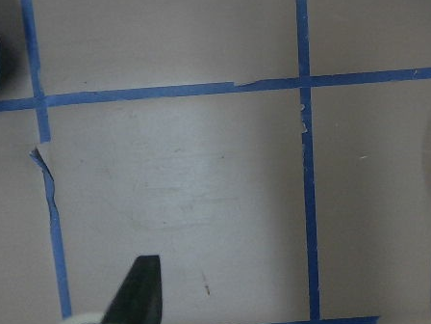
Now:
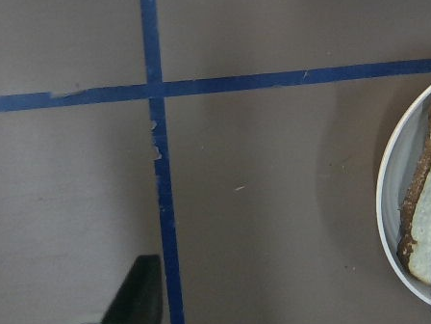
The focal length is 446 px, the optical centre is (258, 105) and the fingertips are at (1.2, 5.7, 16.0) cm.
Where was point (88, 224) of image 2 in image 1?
[253, 177]
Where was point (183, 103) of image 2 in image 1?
[324, 92]
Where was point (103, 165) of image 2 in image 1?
[266, 135]
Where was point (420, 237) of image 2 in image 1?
out of view
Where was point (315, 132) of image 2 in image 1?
[422, 116]
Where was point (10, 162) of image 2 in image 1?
[204, 130]
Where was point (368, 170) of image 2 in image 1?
out of view
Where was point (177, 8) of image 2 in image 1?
[322, 22]
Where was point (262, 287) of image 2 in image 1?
[378, 235]
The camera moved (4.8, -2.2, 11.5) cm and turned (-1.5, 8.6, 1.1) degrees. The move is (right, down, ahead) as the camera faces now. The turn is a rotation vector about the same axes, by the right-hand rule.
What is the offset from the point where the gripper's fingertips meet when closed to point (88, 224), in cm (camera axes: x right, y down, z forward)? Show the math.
Match in image 1: (253, 177)
Lens distortion: small
With the camera's turn undone = (253, 177) rotated by (1.5, -8.6, -1.1) degrees = (187, 167)
Shift in x = 187 - 88 = 99 px
Pixels from centre = 187 - 258 = -71 px
Depth = (focal length * move right - pixels from centre * move ahead) / shift = (446 * 4.8 - (-71) * 11.5) / 99 = (2140.8 - (-816.5)) / 99 = 2957.3 / 99 = 29.9 cm
Right of the camera = (x - centre x) * depth / focal length = (88 - 258) * 29.9 / 446 = -11.4 cm
Down from the camera = (y - centre y) * depth / focal length = (224 - 105) * 29.9 / 446 = 8.0 cm
From the fingertips = (right, down, depth) - fingertips = (-11.4, 8.0, 29.9) - (1.2, 5.7, 16.0) = (-12.6, 2.3, 13.9) cm
Would the fingertips close on that exact spot? no
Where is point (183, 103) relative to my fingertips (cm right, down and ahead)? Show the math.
Match in image 1: (324, 92)
Lens distortion: small
With the camera's turn undone = (324, 92) rotated by (1.5, -8.6, -1.1) degrees = (256, 80)
Shift in x = 256 - 183 = 73 px
Pixels from centre = 256 - 258 = -2 px
Depth = (focal length * move right - pixels from centre * move ahead) / shift = (446 * 4.8 - (-2) * 11.5) / 73 = (2140.8 - (-23)) / 73 = 2163.8 / 73 = 29.6 cm
Right of the camera = (x - centre x) * depth / focal length = (183 - 258) * 29.6 / 446 = -5.0 cm
Down from the camera = (y - centre y) * depth / focal length = (103 - 105) * 29.6 / 446 = -0.1 cm
From the fingertips = (right, down, depth) - fingertips = (-5.0, -0.1, 29.6) - (1.2, 5.7, 16.0) = (-6.2, -5.8, 13.6) cm
Would the fingertips close on that exact spot? no
